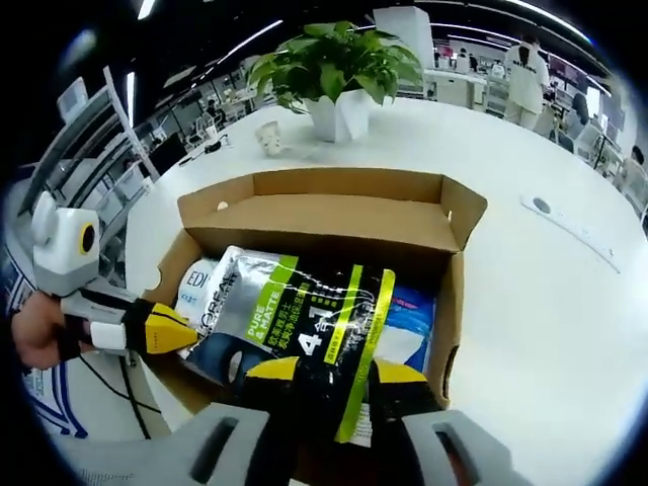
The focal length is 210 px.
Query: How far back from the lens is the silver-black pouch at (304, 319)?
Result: 14.1 cm
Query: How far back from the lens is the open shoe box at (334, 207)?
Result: 23.3 cm
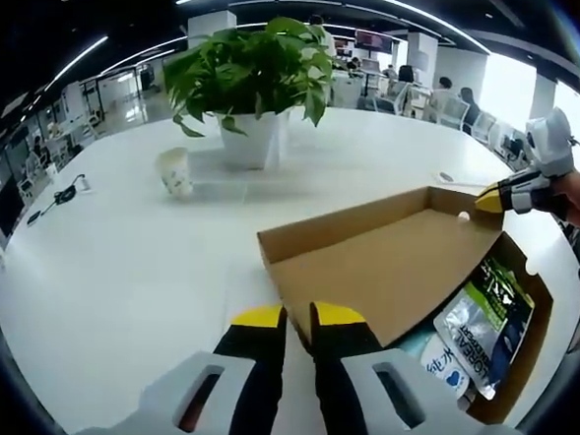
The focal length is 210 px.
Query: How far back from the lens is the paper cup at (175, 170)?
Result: 32.4 cm
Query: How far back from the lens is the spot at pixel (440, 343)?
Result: 11.9 cm
